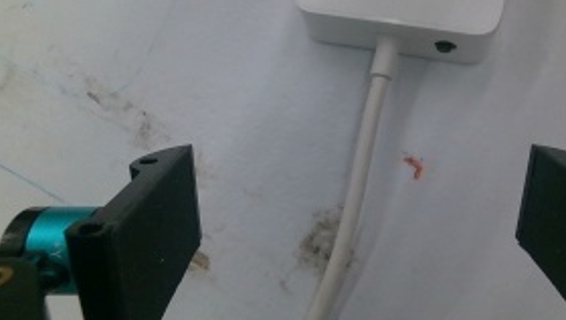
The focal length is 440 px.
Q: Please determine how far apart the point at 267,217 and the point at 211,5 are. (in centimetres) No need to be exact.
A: 12cm.
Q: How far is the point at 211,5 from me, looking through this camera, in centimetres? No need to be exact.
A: 24cm.
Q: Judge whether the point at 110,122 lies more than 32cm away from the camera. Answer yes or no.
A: No.
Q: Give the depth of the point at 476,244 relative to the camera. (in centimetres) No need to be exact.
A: 18cm.
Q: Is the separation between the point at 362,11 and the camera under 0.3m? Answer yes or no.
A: Yes.
